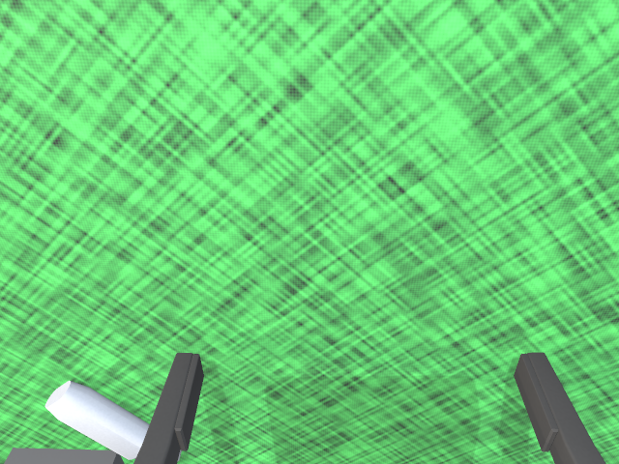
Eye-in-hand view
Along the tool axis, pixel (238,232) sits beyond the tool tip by 0.3 in.
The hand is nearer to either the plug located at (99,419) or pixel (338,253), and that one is pixel (338,253).
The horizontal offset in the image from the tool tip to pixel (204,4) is 1.3 in left.
